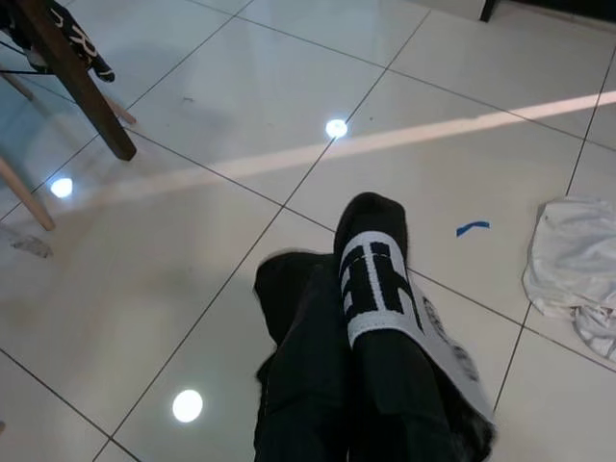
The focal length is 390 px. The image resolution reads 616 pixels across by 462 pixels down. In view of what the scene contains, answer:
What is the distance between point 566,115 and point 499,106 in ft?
0.568

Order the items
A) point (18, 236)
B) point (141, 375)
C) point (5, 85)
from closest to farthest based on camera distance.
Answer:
point (141, 375) → point (18, 236) → point (5, 85)

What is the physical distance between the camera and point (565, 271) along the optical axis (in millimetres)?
814

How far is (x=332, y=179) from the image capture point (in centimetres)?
95.1

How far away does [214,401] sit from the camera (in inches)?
28.17

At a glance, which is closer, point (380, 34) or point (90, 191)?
point (90, 191)

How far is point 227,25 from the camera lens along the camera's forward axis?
125.2 cm

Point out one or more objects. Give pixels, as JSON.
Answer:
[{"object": "black garment", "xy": [366, 386]}]

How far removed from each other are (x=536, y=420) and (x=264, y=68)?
108.1cm

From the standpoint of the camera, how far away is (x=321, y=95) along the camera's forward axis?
3.569 feet

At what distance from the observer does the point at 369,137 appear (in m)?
1.012

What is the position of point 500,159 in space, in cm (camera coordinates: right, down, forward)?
(47.2, -17.7, 97.3)

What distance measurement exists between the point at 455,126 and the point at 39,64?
95.8 centimetres

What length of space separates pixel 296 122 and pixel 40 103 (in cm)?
73.2

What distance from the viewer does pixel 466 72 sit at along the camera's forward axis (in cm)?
112.2

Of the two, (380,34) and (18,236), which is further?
(380,34)

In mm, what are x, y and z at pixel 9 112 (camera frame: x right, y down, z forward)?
(-844, -327, 1076)

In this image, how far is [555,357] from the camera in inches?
29.36
